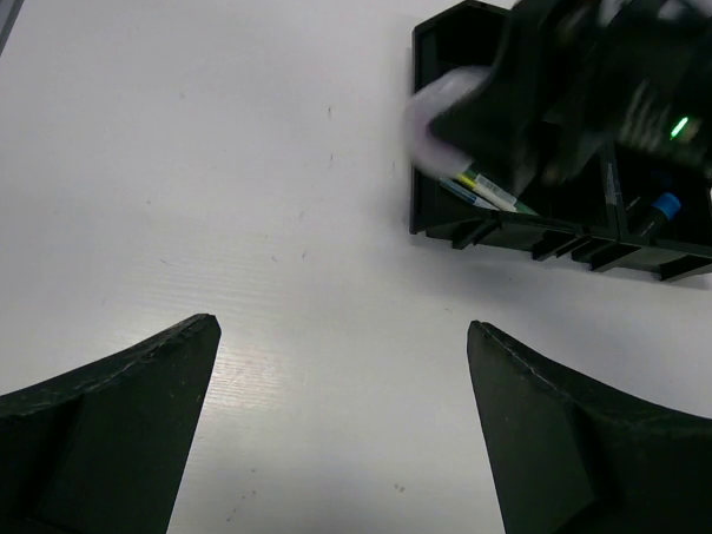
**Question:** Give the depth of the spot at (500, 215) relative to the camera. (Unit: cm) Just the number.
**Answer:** 38.7

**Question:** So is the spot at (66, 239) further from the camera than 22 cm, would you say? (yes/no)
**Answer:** yes

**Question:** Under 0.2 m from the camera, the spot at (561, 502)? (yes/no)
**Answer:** yes

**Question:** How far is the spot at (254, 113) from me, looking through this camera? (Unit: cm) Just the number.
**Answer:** 45.5

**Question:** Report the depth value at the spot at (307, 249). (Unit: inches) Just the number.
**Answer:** 16.6

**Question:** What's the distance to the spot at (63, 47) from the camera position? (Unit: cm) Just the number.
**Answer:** 43.1

